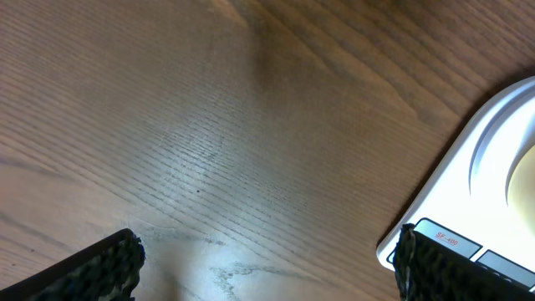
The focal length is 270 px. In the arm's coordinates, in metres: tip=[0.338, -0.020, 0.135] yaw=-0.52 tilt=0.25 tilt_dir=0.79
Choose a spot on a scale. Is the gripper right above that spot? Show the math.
Scale: at (460, 212)
Spot straight below the gripper: (257, 154)
Offset right in the image: about 0.172 m
Offset up in the image: about -0.047 m
Image right, in the arm's axes = (cos(yaw), sin(yaw)) = (cos(-0.52), sin(-0.52)) = (0.868, -0.497)
Image up, in the arm's axes = (-sin(yaw), cos(yaw)) = (0.497, 0.868)
Move = offset right * image right + offset up * image up = 0.172 * (0.868, -0.497) + (-0.047) * (0.497, 0.868) = (0.126, -0.126) m
New position = tip + move = (0.338, -0.020) + (0.126, -0.126) = (0.464, -0.146) m
Distance to move = sqrt(0.126^2 + (-0.126)^2) = 0.178 m
Lined up (within 0.02 m)? 0.178 >= 0.02, so no
